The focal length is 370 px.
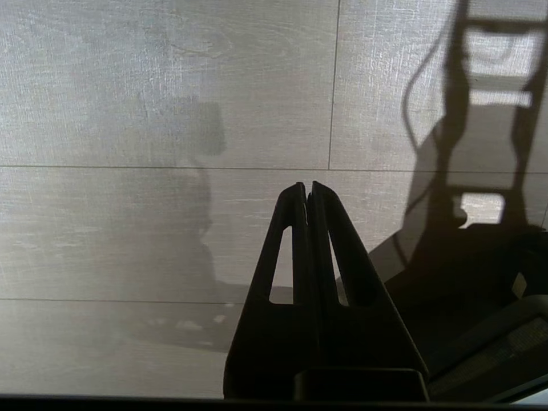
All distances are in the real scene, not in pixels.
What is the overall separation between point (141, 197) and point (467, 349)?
1.285 feet

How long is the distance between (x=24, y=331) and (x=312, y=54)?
1.849 ft

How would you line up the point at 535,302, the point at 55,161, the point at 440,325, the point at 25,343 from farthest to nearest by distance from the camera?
1. the point at 25,343
2. the point at 440,325
3. the point at 55,161
4. the point at 535,302

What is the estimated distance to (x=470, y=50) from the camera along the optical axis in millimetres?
403

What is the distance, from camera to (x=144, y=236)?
19.24 inches

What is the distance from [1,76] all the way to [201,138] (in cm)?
23.4

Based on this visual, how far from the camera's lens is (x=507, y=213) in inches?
18.45

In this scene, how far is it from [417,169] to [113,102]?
366 millimetres

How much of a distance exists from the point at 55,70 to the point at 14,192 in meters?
0.168

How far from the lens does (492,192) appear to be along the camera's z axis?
1.507 ft

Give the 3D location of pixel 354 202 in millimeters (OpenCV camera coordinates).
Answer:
(100, -3, 466)

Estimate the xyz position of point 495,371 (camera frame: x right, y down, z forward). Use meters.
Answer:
(0.174, 0.131, 0.288)

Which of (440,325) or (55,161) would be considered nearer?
(55,161)

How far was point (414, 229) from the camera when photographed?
47.8cm

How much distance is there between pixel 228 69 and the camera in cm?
41.4

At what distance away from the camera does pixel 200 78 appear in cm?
41.8

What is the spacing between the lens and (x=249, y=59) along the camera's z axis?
1.346 feet

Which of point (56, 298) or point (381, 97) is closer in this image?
point (381, 97)

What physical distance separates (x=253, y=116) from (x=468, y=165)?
26.5 centimetres

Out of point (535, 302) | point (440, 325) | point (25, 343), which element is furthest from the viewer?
point (25, 343)

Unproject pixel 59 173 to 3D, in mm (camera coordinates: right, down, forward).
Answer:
(-266, -39, 460)

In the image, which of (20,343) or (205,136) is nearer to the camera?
(205,136)

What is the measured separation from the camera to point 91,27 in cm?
40.1
